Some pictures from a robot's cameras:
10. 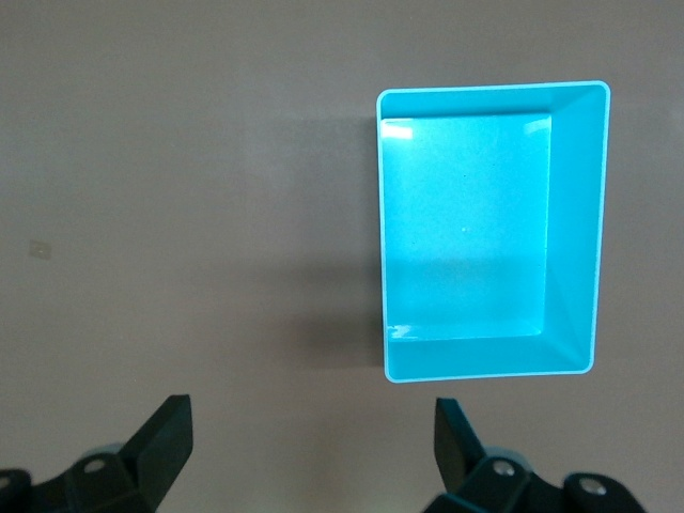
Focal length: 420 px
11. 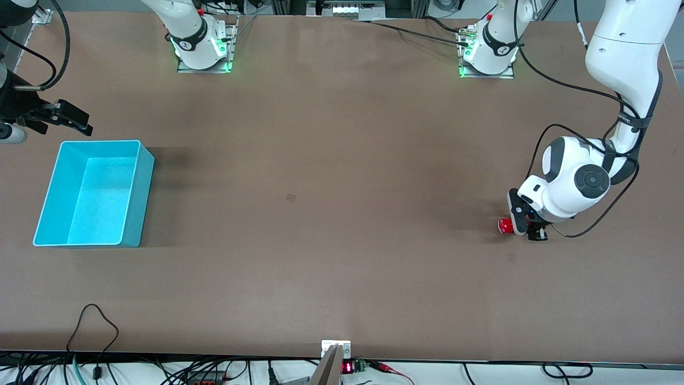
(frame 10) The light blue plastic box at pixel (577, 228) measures 254 mm across.
